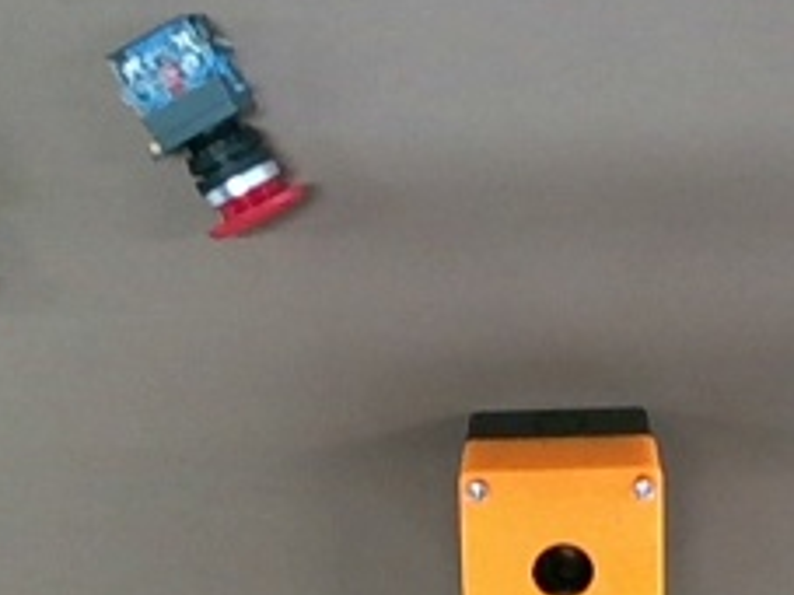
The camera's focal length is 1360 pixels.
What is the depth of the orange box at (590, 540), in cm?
48.5
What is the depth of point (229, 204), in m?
0.489
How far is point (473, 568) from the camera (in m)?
0.481
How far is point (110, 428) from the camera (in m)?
0.533
